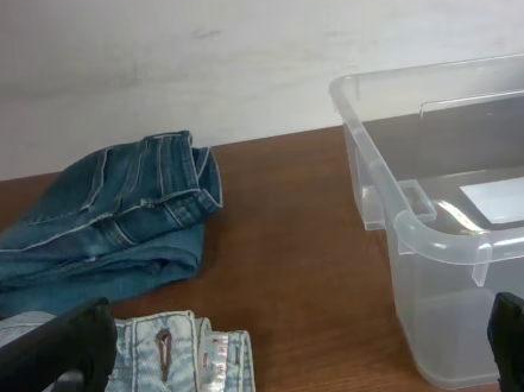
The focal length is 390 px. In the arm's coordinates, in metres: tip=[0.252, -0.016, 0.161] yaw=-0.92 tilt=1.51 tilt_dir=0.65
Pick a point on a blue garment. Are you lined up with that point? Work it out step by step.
Blue garment: pixel (105, 241)
Spot straight below the gripper: below the image
Gap right in the image ~ -0.191 m
Gap up in the image ~ 0.203 m
Image right, in the arm's axes = (cos(yaw), sin(yaw)) = (cos(-0.92), sin(-0.92)) = (0.606, -0.796)
Image up, in the arm's axes = (-sin(yaw), cos(yaw)) = (0.796, 0.606)
Move = gap right * image right + gap up * image up = -0.191 * (0.606, -0.796) + 0.203 * (0.796, 0.606) = (0.046, 0.275) m
Target = tip + move = (0.252, -0.016) + (0.046, 0.275) = (0.298, 0.259) m
Distance to move = sqrt(0.046**2 + 0.275**2) = 0.279 m
Lined up (within 0.02 m)? 0.279 >= 0.02, so no
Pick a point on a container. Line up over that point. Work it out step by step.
Container: pixel (516, 150)
Spot straight below the gripper: below the image
Gap right in the image ~ 0.232 m
Gap up in the image ~ 0.338 m
Image right, in the arm's axes = (cos(yaw), sin(yaw)) = (cos(-0.92), sin(-0.92)) = (0.606, -0.796)
Image up, in the arm's axes = (-sin(yaw), cos(yaw)) = (0.796, 0.606)
Move = gap right * image right + gap up * image up = 0.232 * (0.606, -0.796) + 0.338 * (0.796, 0.606) = (0.410, 0.020) m
Target = tip + move = (0.252, -0.016) + (0.410, 0.020) = (0.662, 0.004) m
Distance to move = sqrt(0.410**2 + 0.020**2) = 0.410 m
Already lined up (within 0.02 m)? 0.410 >= 0.02, so no
